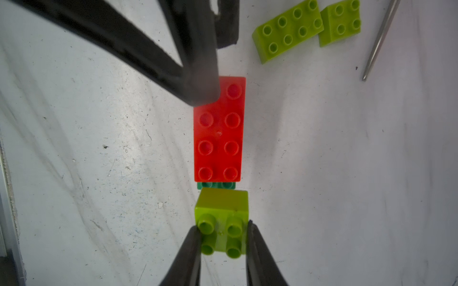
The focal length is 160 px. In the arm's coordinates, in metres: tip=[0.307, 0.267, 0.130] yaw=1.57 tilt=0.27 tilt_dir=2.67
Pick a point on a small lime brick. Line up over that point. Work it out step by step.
Small lime brick: at (222, 204)
Spot straight below the gripper: (223, 234)
Gap right in the image ≈ -0.001 m
Gap up in the image ≈ 0.017 m
Image right, in the arm's axes = (cos(yaw), sin(yaw)) = (cos(1.57), sin(1.57)) = (0.001, 1.000)
Image up, in the arm's axes = (-sin(yaw), cos(yaw)) = (-1.000, 0.001)
Move = gap right * image right + gap up * image up = -0.001 * (0.001, 1.000) + 0.017 * (-1.000, 0.001) = (-0.017, -0.001) m
Target = tip + move = (0.307, 0.267) + (-0.017, -0.001) = (0.290, 0.266) m
Length of the move = sqrt((-0.017)^2 + (-0.001)^2) = 0.017 m
Lined up before moving (within 0.02 m)? 0.017 < 0.02, so yes
